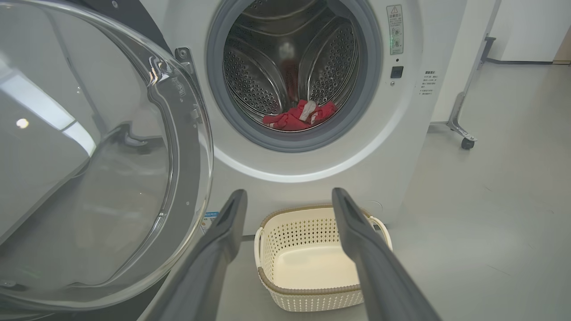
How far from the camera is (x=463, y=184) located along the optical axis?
30.90 inches

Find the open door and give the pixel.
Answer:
[88,169]

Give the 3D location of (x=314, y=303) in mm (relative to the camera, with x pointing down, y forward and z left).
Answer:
(259, 382, -53)

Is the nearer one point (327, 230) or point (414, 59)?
point (414, 59)

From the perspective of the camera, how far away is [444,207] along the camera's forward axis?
69.3 centimetres

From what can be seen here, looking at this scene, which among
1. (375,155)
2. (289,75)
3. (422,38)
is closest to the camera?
(422,38)

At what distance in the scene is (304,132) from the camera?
488 millimetres

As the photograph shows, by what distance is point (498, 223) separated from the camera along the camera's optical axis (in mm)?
633

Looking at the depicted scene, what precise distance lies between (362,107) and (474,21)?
0.834 m

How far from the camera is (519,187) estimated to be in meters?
0.758

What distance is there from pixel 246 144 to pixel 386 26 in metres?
0.333

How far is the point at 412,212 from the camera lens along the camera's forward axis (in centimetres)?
68.0

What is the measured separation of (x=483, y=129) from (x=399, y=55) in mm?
1131

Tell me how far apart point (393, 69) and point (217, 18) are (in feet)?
1.019

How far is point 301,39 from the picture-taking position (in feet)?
2.064

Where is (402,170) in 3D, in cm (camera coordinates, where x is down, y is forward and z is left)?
(3.3, 50.3, -27.2)

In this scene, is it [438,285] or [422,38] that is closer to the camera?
[422,38]

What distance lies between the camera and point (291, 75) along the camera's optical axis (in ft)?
2.310

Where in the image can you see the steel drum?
(289, 76)
